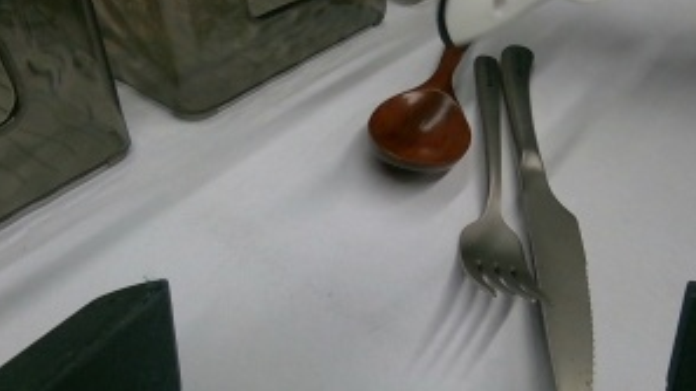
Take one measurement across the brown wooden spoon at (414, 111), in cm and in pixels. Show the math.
True size ≈ 3.7 cm
Edge pixels: (372, 114), (461, 109)
Size in the image = sqrt((461 - 372)^2 + (114 - 109)^2) = 89 px
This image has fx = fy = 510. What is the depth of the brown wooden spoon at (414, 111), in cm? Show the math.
Depth = focal length * true size / size in the image = 510 * 3.7 / 89 = 21.2 cm
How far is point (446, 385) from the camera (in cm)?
14.7
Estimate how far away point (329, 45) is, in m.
0.260
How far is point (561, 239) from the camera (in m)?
0.184
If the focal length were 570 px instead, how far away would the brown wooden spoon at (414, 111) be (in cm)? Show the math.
Depth = focal length * true size / size in the image = 570 * 3.7 / 89 = 23.7 cm
